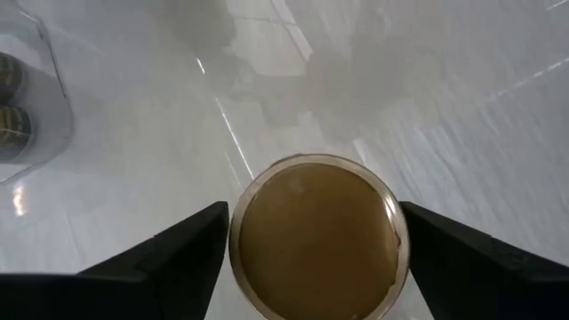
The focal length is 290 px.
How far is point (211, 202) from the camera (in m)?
0.211
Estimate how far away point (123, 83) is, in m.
0.237
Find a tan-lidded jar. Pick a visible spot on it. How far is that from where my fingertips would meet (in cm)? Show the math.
Where the fingertips would meet: at (313, 213), depth ≈ 11.0 cm
Tan-lidded jar: at (318, 236), depth ≈ 9.0 cm
Forward = object depth - fingertip depth = 9.0 - 11.0 = -2.0 cm
Right of the fingertips ≈ 0.0 cm
Down from the fingertips ≈ 0.4 cm
Distance = √(forward² + right² + down²) = √((-2.0)² + 0.0² + 0.4²) = 2.0 cm
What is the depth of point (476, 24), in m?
0.206
